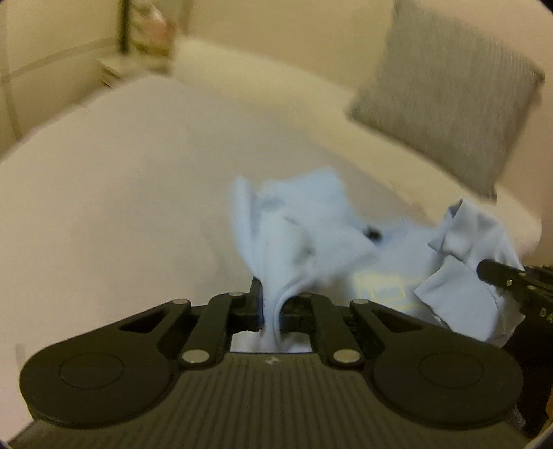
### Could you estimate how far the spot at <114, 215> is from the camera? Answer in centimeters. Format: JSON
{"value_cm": 38.6}

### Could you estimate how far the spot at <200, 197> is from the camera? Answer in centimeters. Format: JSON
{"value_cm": 44.9}

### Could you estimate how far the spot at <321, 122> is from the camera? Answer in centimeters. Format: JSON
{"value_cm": 61.1}

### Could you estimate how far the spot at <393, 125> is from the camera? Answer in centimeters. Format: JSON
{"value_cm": 51.3}

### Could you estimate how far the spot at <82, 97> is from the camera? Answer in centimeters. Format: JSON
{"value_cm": 105.3}

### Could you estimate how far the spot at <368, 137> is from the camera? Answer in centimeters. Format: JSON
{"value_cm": 55.9}

